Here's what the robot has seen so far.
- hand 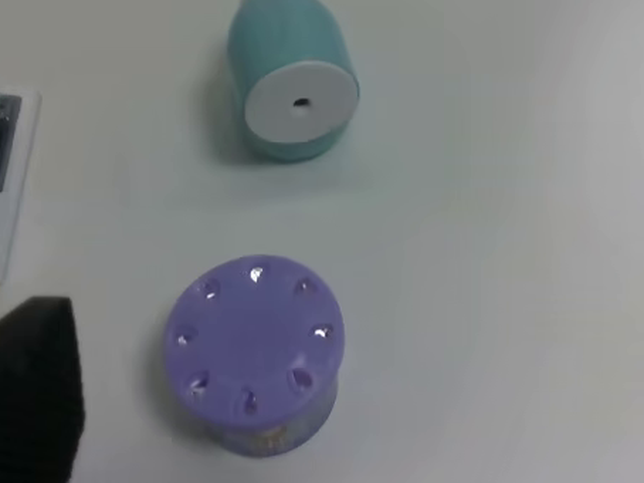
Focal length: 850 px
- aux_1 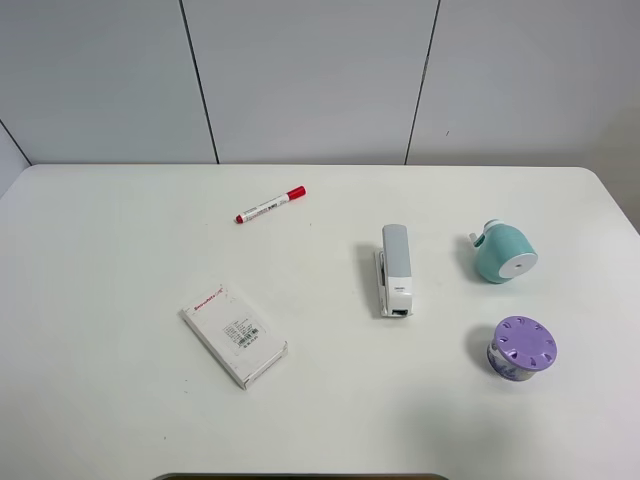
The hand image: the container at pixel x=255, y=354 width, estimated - 74 millimetres.
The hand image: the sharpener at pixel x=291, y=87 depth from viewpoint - 418 millimetres.
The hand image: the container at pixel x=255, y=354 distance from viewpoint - 352 millimetres.
